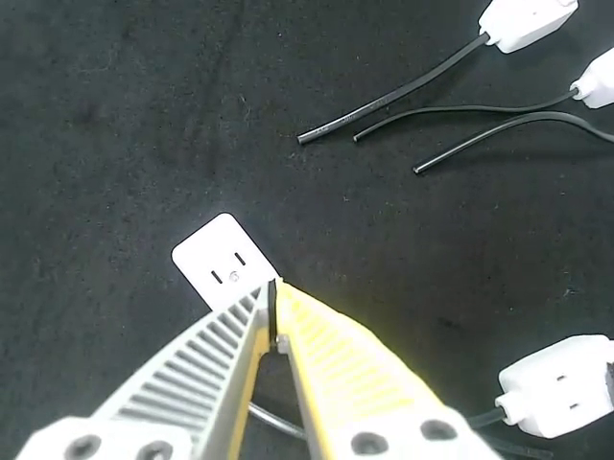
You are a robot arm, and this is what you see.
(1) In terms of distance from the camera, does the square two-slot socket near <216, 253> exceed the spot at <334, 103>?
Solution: no
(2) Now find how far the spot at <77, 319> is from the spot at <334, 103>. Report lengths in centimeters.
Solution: about 15.7 centimeters
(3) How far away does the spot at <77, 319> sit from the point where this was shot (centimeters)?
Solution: about 18.0 centimeters
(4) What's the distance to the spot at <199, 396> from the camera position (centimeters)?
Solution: about 8.3 centimeters
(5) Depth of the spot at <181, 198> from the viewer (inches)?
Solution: about 7.9 inches
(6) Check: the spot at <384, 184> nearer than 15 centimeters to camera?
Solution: no
